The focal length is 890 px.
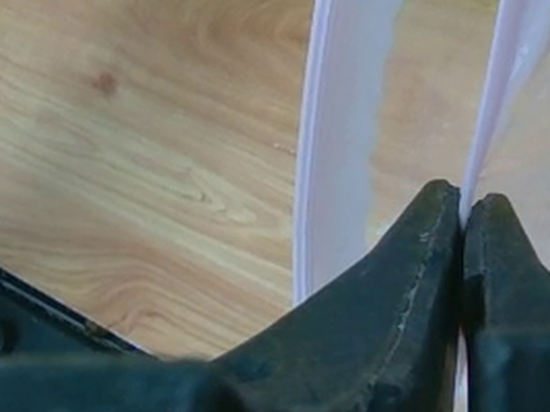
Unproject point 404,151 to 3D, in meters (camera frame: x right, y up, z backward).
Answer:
(0.059, 0.024, -0.401)

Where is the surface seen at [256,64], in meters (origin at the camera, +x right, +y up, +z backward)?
(-0.008, 0.072, -0.460)

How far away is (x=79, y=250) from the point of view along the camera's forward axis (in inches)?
20.23

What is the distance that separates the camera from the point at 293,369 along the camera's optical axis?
3.14 inches

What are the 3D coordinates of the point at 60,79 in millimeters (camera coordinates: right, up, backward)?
(-118, 74, -544)

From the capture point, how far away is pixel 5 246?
54.8 cm

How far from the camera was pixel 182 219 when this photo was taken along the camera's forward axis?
0.47 meters

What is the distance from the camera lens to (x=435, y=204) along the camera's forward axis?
13.4 centimetres

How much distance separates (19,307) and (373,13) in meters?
0.43

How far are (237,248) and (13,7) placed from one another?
237 millimetres

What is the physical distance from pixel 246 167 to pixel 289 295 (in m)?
0.07

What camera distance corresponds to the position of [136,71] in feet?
1.67

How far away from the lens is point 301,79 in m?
0.44

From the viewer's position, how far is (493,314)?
9.1cm

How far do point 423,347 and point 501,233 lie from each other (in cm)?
3.8

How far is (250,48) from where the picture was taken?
0.46m

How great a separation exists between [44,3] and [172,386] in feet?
1.83

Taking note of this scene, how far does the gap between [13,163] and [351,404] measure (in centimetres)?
51.7
